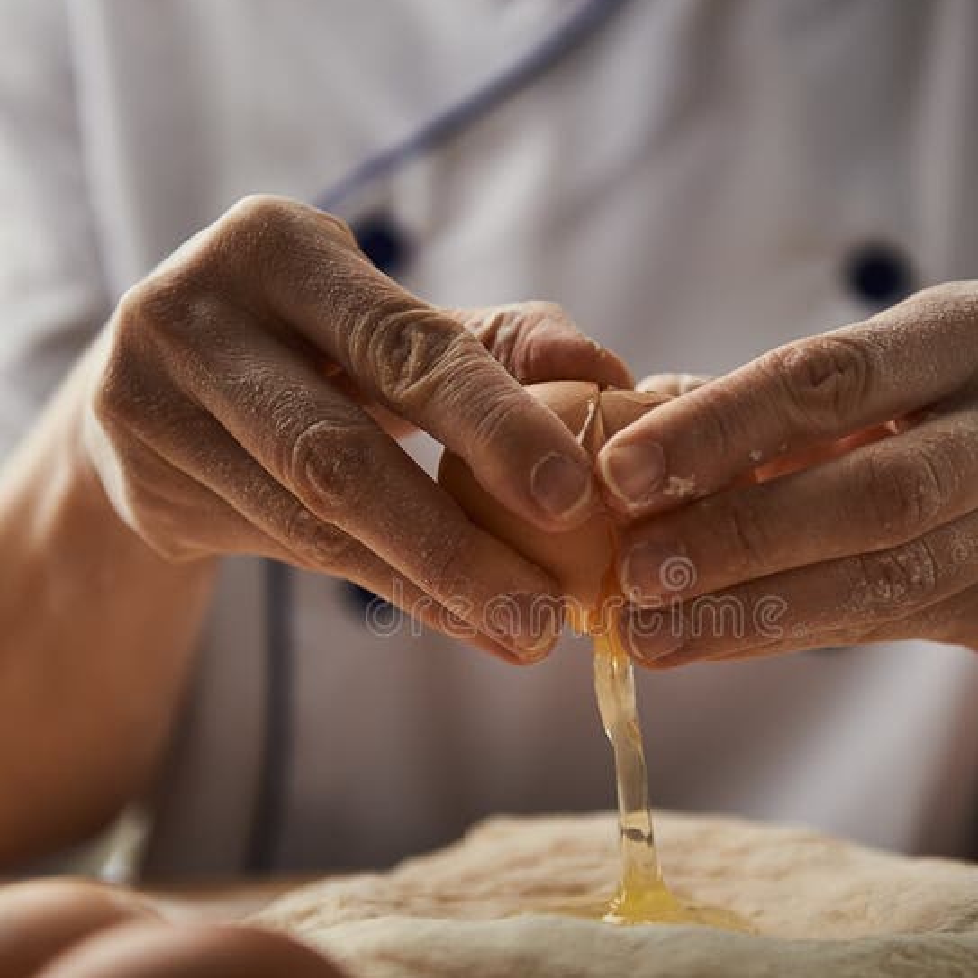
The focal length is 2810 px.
For the brown egg located at column 584, row 541, the width is 5 cm.
By my estimate, the brown egg located at column 584, row 541 is 53 cm from the camera.
